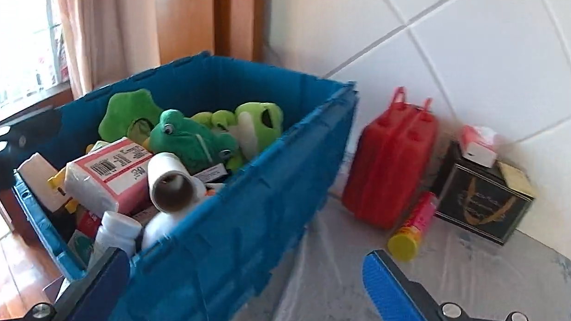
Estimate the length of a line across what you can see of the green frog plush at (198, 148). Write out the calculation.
Actual size ~ 12.8 cm
Endpoints: (153, 127), (226, 161)
Apparent size = sqrt((226 - 153)**2 + (161 - 127)**2) = 81 px
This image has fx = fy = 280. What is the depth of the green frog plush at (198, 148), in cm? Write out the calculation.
Depth = focal length * actual size / apparent size = 280 * 12.8 / 81 = 44.2 cm
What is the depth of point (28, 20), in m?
1.06
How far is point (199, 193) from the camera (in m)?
0.28
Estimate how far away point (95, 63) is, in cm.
130.2
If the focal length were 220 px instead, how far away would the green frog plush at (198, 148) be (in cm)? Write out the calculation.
Depth = focal length * actual size / apparent size = 220 * 12.8 / 81 = 34.8 cm
